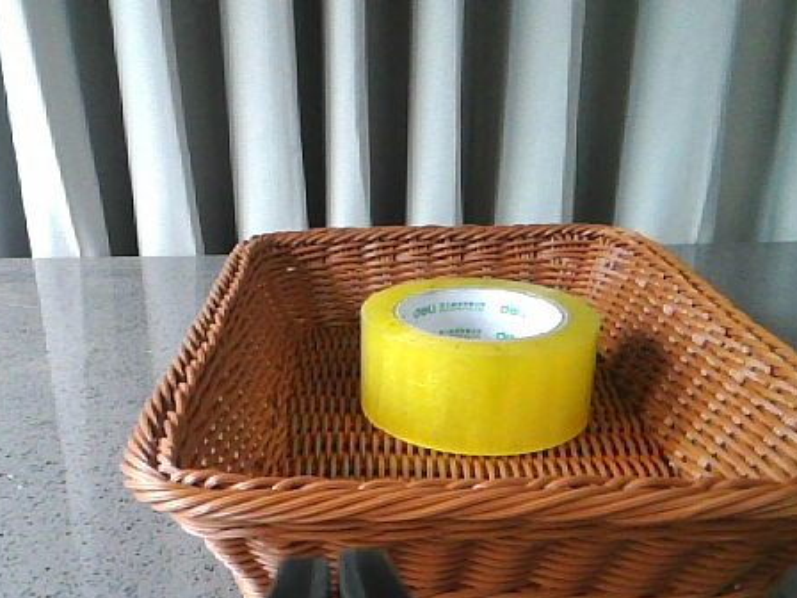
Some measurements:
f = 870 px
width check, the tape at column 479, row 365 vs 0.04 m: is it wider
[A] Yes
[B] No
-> [A] Yes
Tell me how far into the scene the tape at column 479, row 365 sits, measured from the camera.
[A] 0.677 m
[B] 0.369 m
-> [B] 0.369 m
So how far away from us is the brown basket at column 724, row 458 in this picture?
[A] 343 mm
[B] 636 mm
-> [A] 343 mm
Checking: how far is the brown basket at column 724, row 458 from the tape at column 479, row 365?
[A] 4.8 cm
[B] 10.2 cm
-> [B] 10.2 cm
